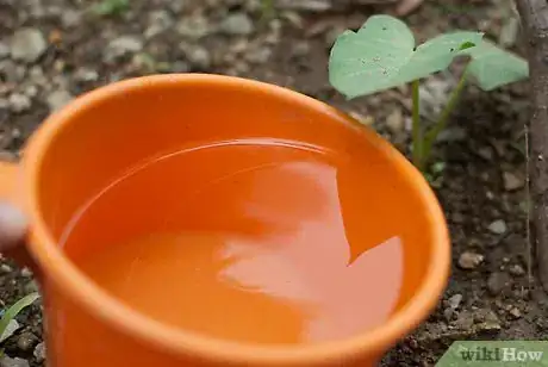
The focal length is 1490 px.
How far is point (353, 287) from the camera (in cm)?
56.5
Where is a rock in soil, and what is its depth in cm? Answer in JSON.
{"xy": [123, 47], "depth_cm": 75.4}
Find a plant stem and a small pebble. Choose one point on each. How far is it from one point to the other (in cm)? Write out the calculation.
Plant stem: at (443, 116), depth: about 69.3 cm
Small pebble: at (27, 44), depth: about 75.1 cm
Offset across the image: about 20.7 cm
Depth offset = 75.1 - 69.3 = 5.8 cm
Straight-line distance = sqrt(offset across the image^2 + depth offset^2) = sqrt(20.7^2 + 5.8^2) = 21.5 cm
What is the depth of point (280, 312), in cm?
56.9
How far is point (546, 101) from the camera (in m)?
0.655
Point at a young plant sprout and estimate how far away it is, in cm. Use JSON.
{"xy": [415, 63], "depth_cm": 60.6}
